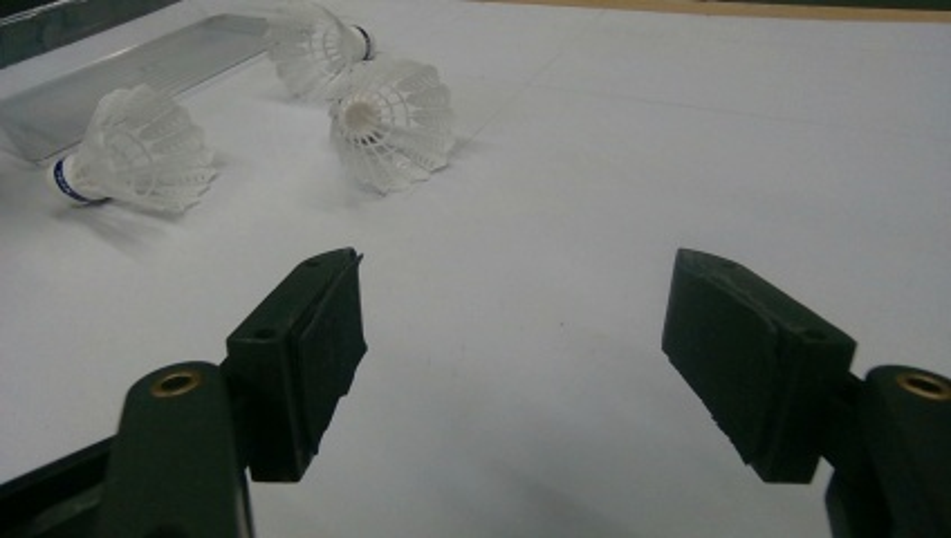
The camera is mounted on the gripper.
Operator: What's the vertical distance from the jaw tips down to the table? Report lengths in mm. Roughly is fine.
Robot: 53 mm
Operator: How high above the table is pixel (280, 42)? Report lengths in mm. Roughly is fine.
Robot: 35 mm
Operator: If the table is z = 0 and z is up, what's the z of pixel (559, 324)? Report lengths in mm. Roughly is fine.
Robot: 0 mm
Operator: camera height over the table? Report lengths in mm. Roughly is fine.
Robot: 138 mm
